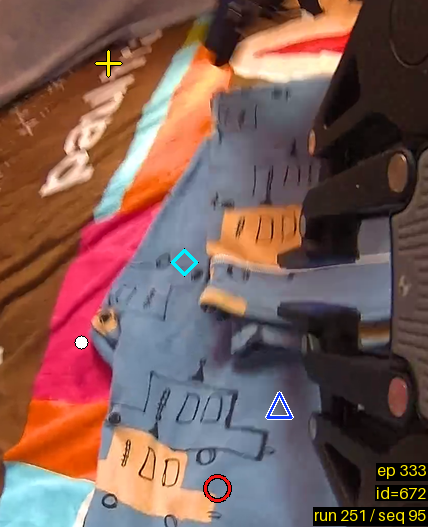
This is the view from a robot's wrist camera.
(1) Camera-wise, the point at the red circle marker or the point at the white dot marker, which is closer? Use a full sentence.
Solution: The point at the red circle marker and the point at the white dot marker differ in depth, and the closer of them is the point at the red circle marker.
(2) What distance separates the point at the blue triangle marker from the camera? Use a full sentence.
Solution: The range from the camera to the point at the blue triangle marker is 167 millimeters.
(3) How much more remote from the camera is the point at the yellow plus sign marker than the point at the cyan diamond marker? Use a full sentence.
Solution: The additional distance from the camera to the point at the yellow plus sign marker, beyond the point at the cyan diamond marker, is 237 millimeters.
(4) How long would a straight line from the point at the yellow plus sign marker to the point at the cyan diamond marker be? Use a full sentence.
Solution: The actual distance between the point at the yellow plus sign marker and the point at the cyan diamond marker is close to 391 millimeters.
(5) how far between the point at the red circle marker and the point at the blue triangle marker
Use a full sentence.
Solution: The 3D distance between the point at the red circle marker and the point at the blue triangle marker comes to 48 millimeters.
